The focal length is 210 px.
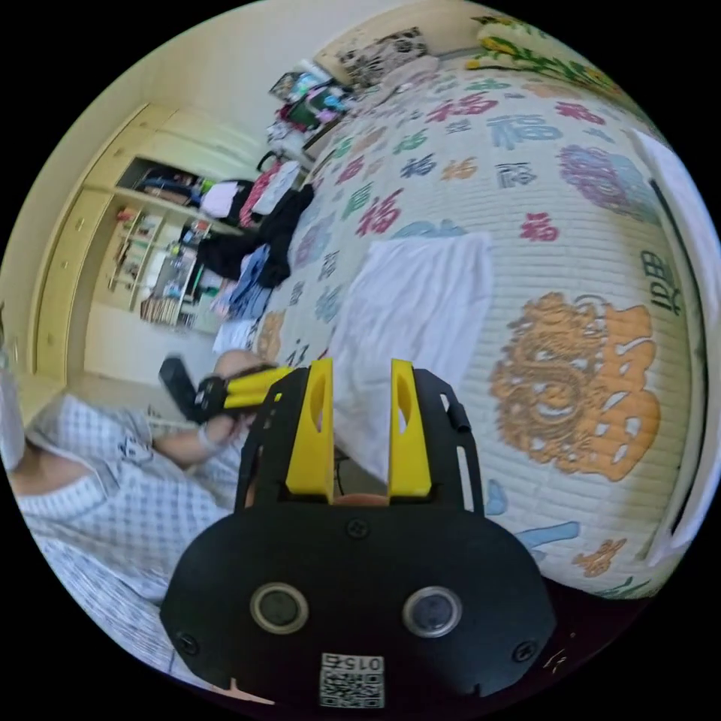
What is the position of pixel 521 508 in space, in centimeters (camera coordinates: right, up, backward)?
(14.4, -12.9, -13.0)

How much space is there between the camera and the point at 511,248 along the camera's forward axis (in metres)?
0.179

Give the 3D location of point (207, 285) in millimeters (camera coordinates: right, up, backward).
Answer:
(-1724, 883, -1909)

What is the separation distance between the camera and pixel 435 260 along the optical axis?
0.245m

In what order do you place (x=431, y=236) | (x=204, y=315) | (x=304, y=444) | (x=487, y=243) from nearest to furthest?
(x=304, y=444), (x=487, y=243), (x=431, y=236), (x=204, y=315)

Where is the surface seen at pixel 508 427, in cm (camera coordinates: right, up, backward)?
(13.5, -5.8, -16.2)

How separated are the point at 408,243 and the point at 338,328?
0.575 ft

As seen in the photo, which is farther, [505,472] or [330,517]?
[505,472]

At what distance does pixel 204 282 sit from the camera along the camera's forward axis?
1866 mm

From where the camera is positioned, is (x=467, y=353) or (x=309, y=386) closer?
(x=309, y=386)

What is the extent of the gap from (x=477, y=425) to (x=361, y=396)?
0.517 feet

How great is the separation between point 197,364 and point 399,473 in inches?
118.46

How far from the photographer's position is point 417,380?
0.323 ft

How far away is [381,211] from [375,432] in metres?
0.381

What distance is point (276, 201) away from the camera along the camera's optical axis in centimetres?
107.6

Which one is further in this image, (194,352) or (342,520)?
(194,352)

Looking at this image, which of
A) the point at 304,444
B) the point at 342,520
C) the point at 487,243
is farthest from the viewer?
the point at 487,243

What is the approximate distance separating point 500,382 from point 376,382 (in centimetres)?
15.3

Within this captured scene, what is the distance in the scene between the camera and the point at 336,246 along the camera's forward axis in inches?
16.52

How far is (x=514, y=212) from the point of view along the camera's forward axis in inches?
6.90

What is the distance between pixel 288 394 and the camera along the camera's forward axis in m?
0.091

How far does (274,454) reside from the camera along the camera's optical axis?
0.067m

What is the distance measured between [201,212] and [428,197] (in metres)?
2.444
